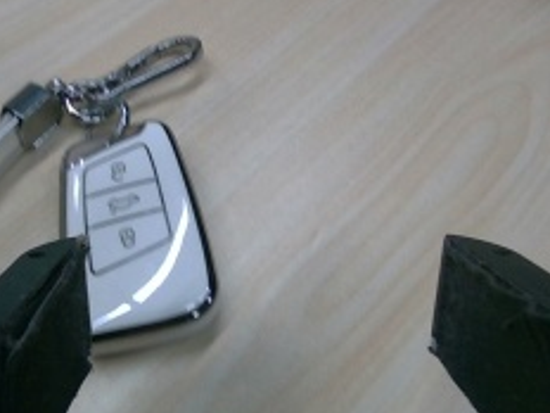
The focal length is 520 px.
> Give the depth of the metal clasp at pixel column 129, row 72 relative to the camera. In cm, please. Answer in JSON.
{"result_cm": 18.2}
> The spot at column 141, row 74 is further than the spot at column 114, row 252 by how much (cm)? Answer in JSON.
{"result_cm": 4.6}
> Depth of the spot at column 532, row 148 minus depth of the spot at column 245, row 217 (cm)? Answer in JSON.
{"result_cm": 2.8}
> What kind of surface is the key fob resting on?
A light wood-grain surface
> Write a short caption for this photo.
A white and silver car key fob with a metal keychain lies on a light wood-grain surface between two dark gripper fingers.
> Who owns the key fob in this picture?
The photo can't tell us who owns the key fob.
